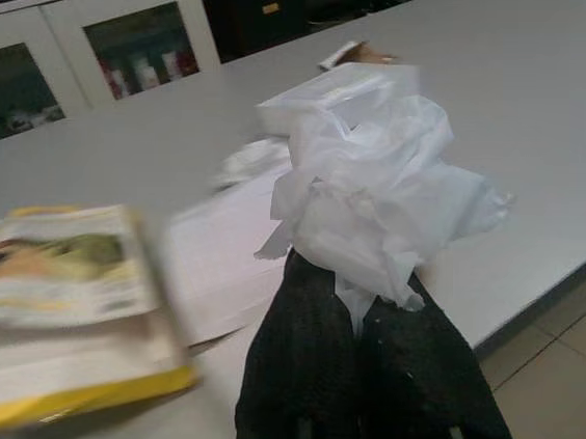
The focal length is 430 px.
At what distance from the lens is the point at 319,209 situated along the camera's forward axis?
7.7cm

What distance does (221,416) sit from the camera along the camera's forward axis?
0.196 meters

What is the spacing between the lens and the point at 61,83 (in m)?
1.001

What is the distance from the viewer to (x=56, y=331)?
0.679 feet

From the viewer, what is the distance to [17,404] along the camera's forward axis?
0.176 metres

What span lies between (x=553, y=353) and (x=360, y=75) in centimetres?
81.4

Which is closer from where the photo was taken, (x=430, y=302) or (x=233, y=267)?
(x=430, y=302)

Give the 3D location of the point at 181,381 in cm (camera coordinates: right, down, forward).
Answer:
(-5.4, 7.9, 20.7)

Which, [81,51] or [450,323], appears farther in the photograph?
[81,51]

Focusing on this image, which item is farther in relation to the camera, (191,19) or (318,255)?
(191,19)

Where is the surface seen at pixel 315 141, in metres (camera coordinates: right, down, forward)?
(0.005, -0.017, 0.091)

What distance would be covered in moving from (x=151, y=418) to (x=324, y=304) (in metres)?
0.178

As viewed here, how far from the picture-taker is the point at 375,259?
0.227ft

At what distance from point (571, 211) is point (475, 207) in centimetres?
23.4

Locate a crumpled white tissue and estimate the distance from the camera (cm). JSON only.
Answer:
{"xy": [371, 200], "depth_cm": 7.4}

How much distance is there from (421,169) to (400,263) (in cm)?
2.2

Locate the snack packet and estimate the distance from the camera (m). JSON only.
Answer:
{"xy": [64, 278], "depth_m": 0.237}

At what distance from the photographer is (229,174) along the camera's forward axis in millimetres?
370

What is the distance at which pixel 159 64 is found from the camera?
115.2 centimetres
